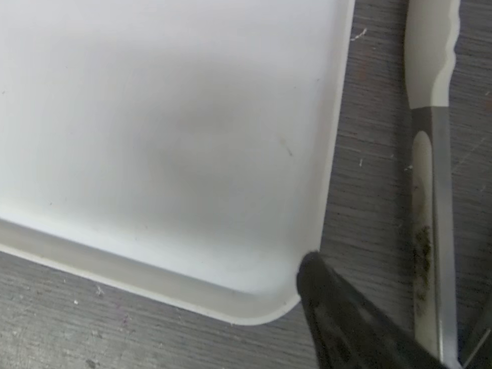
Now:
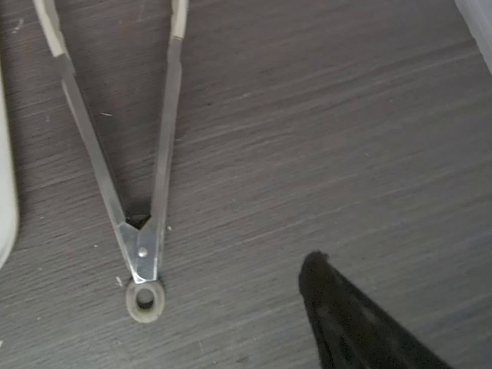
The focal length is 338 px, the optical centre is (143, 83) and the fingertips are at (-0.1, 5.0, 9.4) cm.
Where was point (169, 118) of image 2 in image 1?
out of view
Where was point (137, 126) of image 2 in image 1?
[469, 233]
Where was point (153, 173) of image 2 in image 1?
out of view
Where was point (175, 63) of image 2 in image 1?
out of view
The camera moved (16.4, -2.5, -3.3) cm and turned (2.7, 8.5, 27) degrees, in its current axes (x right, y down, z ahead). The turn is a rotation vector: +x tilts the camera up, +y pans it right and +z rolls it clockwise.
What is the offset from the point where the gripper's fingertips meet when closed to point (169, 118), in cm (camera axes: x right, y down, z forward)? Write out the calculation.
Match in image 1: out of view, so can't triangulate
Estimated depth ~ 21.3 cm
Right of the camera = (x - centre x) * depth / focal length = (169 - 143) * 21.3 / 338 = 1.6 cm
Down from the camera = (y - centre y) * depth / focal length = (118 - 83) * 21.3 / 338 = 2.2 cm
From the fingertips = (right, down, depth) - fingertips = (1.6, 2.2, 21.3) - (-0.1, 5.0, 9.4) = (1.7, -2.8, 11.9) cm
Between the fingers? no
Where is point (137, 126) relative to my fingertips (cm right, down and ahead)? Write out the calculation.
Match in image 1: (469, 233)
Lens distortion: small
Without the rotation = (469, 233) rotated by (-2.7, -8.5, -27) degrees = (418, 95)
Shift in x = 418 - 137 = 281 px
Pixels from centre = 418 - 143 = 275 px
Depth = (focal length * move right - pixels from centre * move ahead) / shift = (338 * 16.4 - 275 * (-3.3)) / 281 = (5543.2 - (-907.5)) / 281 = 6450.7 / 281 = 23.0 cm
Right of the camera = (x - centre x) * depth / focal length = (137 - 143) * 23.0 / 338 = -0.4 cm
Down from the camera = (y - centre y) * depth / focal length = (126 - 83) * 23.0 / 338 = 2.9 cm
From the fingertips = (right, down, depth) - fingertips = (-0.4, 2.9, 23.0) - (-0.1, 5.0, 9.4) = (-0.3, -2.1, 13.6) cm
Between the fingers? no
